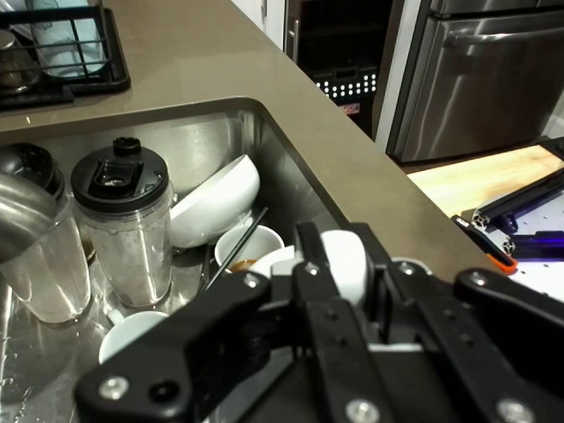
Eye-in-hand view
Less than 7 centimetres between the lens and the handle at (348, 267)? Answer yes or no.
no
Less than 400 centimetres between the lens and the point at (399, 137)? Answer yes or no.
yes
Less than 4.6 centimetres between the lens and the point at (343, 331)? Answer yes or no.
no
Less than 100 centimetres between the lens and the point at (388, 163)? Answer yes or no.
yes
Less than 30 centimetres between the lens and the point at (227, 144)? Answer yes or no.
no
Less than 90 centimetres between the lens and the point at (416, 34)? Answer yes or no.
no
